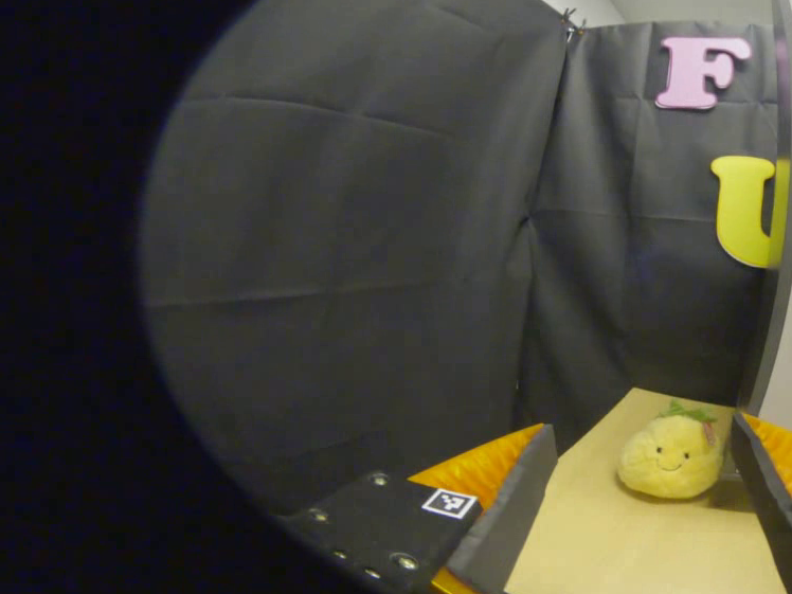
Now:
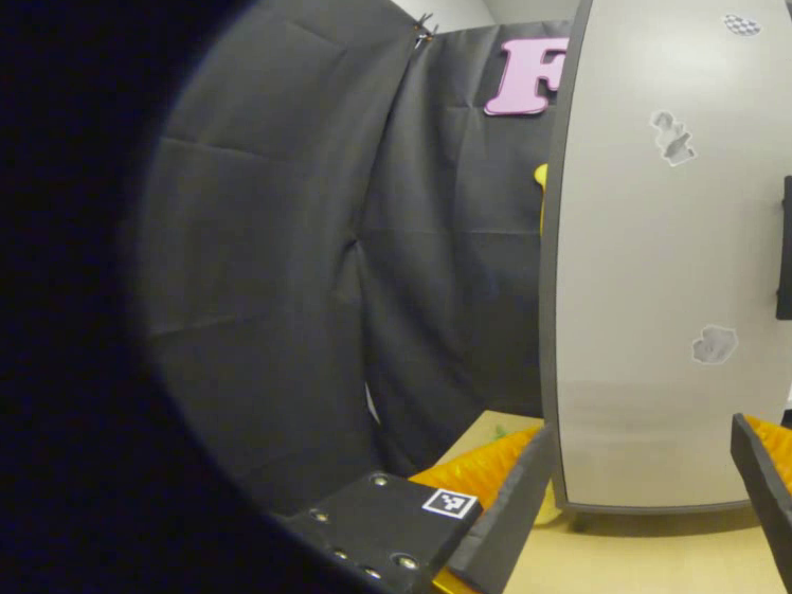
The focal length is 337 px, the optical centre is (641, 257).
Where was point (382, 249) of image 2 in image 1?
[555, 228]
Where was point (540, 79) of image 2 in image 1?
[706, 77]
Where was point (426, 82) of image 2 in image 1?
[589, 72]
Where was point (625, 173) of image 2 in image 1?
out of view
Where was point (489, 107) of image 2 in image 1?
[660, 100]
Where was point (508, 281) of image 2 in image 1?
[683, 264]
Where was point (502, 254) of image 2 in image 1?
[680, 239]
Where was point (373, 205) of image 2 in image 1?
[545, 187]
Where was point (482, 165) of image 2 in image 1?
[660, 155]
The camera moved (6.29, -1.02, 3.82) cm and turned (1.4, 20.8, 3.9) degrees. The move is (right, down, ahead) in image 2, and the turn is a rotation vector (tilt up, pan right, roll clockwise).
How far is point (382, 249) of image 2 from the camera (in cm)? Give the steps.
Match in image 1: (555, 228)
Lens distortion: too large to triangulate
Depth by eye ≈ 35.8 cm
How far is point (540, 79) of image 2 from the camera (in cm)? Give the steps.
Match in image 1: (706, 77)
Lens distortion: too large to triangulate
Depth by eye ≈ 41.9 cm
